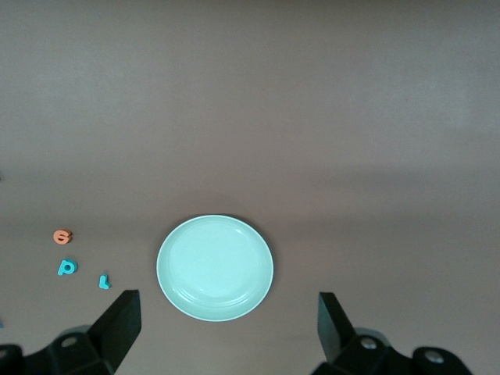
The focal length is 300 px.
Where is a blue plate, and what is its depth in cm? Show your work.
Location: (214, 263)
Edge pixels: (156, 267), (273, 267)
Size in pixels = 273 - 156 = 117 px
Physical size ≈ 19.7 cm
Depth = focal length · physical size / size in pixels = 300 · 19.7 / 117 = 50.5 cm
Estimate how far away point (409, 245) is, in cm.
53.3
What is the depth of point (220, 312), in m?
0.540
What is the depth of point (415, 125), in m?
0.488
